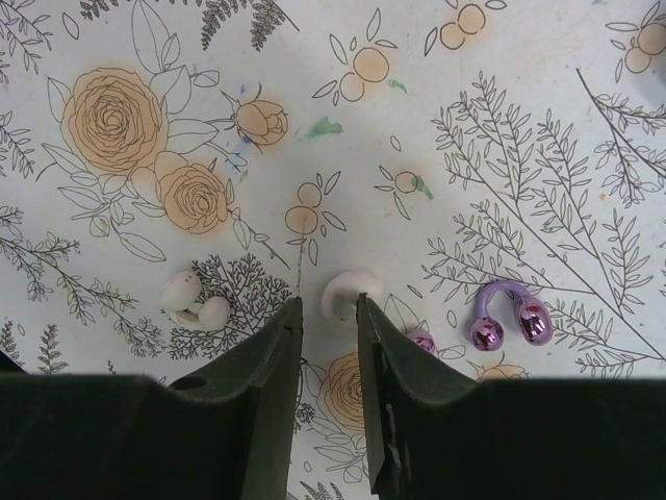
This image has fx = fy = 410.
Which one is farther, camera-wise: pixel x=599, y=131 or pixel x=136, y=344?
pixel x=136, y=344

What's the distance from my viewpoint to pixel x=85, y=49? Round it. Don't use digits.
fifteen centimetres

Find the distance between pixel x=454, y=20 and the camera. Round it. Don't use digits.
fourteen centimetres

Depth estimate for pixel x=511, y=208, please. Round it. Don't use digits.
fifteen centimetres

